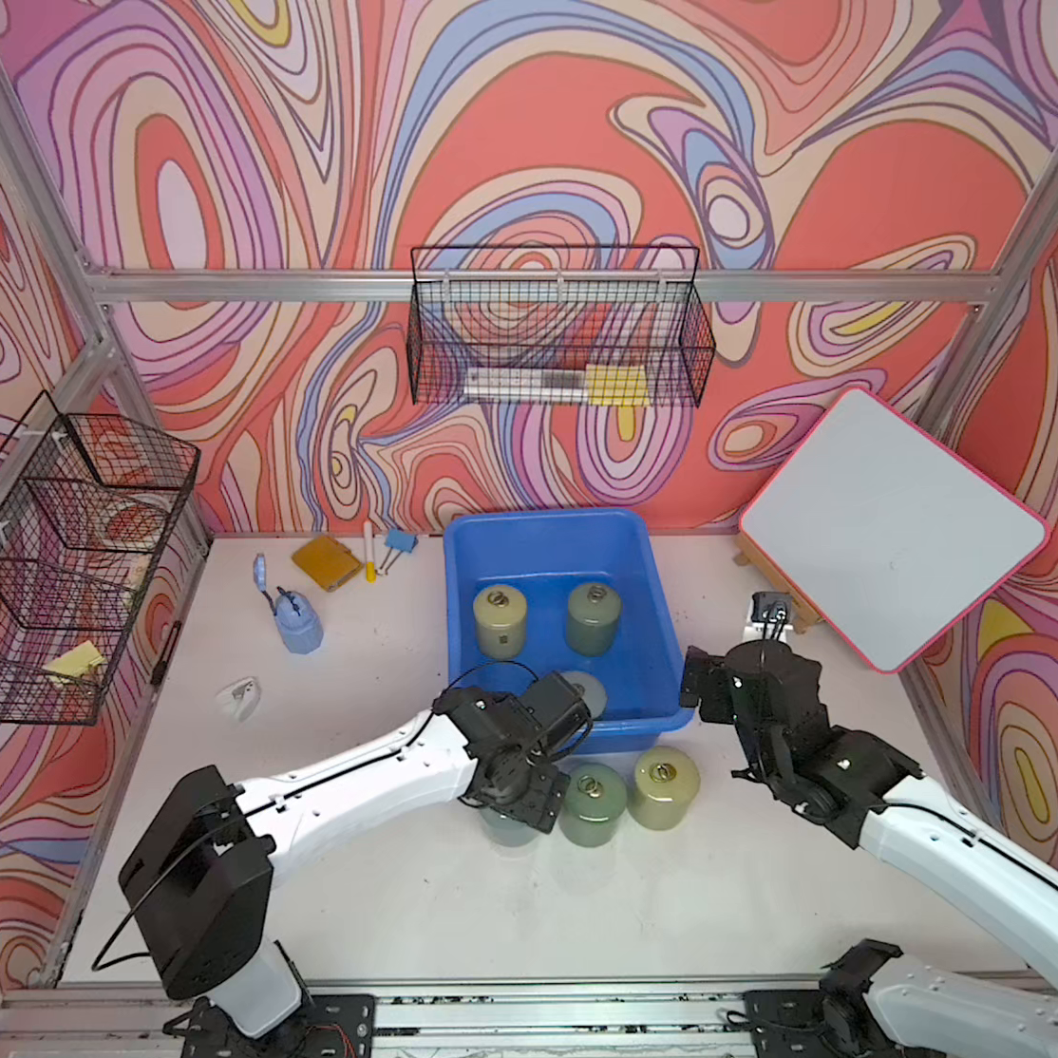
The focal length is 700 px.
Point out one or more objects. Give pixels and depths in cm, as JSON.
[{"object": "yellow-green tea canister", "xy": [666, 778], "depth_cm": 83.6}, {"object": "white board pink frame", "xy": [889, 538], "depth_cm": 114.3}, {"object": "yellow sticky note pad", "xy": [330, 564], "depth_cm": 117.3}, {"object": "blue binder clip", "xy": [398, 541], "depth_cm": 120.7}]
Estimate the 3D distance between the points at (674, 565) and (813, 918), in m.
0.57
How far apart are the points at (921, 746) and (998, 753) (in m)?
0.09
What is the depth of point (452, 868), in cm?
85.7
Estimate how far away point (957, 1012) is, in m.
0.56
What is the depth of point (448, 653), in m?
0.92
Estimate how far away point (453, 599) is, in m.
0.98
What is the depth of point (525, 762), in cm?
59.8
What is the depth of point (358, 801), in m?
0.49
